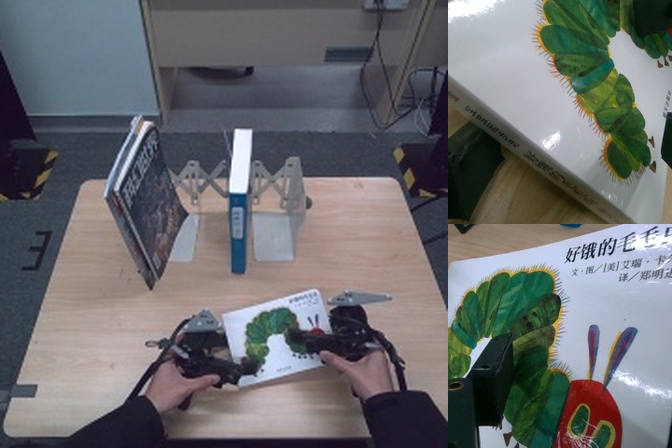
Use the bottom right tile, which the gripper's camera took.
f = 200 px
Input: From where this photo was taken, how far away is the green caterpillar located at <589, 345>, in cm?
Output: About 8.0 centimeters.
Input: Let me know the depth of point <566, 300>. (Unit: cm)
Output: About 9.0 centimeters.
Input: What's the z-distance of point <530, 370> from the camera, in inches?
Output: About 3.6 inches.
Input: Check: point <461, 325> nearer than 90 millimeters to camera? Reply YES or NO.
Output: NO.
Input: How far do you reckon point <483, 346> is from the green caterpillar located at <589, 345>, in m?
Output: About 0.063 meters.
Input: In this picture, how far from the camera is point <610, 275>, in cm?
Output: About 8.2 centimeters.
